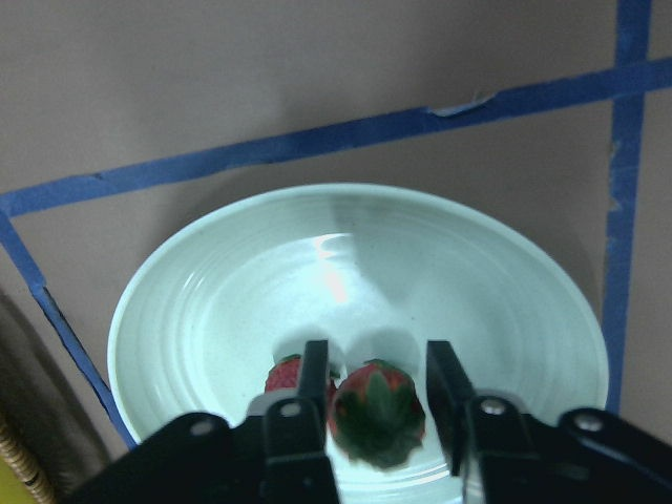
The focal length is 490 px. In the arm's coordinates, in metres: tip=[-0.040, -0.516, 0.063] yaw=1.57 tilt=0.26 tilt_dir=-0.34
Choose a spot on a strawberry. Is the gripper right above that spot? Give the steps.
Strawberry: at (376, 415)
Where the gripper would land: (383, 305)
Gap right in the image ~ -0.001 m
Gap up in the image ~ -0.024 m
Image right, in the arm's axes = (cos(yaw), sin(yaw)) = (cos(1.57), sin(1.57)) = (0.001, 1.000)
Image up, in the arm's axes = (-sin(yaw), cos(yaw)) = (-1.000, 0.001)
Move = gap right * image right + gap up * image up = -0.001 * (0.001, 1.000) + (-0.024) * (-1.000, 0.001) = (0.024, -0.001) m
New position = tip + move = (-0.040, -0.516) + (0.024, -0.001) = (-0.016, -0.517) m
Distance to move = sqrt(0.024**2 + (-0.001)**2) = 0.024 m
Lined up (within 0.02 m)? 0.024 >= 0.02, so no
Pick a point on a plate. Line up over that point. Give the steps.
Plate: at (381, 270)
Where the gripper would land: (383, 305)
Gap right in the image ~ -0.001 m
Gap up in the image ~ 0.017 m
Image right, in the arm's axes = (cos(yaw), sin(yaw)) = (cos(1.57), sin(1.57)) = (0.001, 1.000)
Image up, in the arm's axes = (-sin(yaw), cos(yaw)) = (-1.000, 0.001)
Move = gap right * image right + gap up * image up = -0.001 * (0.001, 1.000) + 0.017 * (-1.000, 0.001) = (-0.017, -0.001) m
New position = tip + move = (-0.040, -0.516) + (-0.017, -0.001) = (-0.057, -0.517) m
Distance to move = sqrt((-0.017)**2 + (-0.001)**2) = 0.017 m
Lined up to begin with (within 0.02 m)? 0.017 < 0.02, so yes
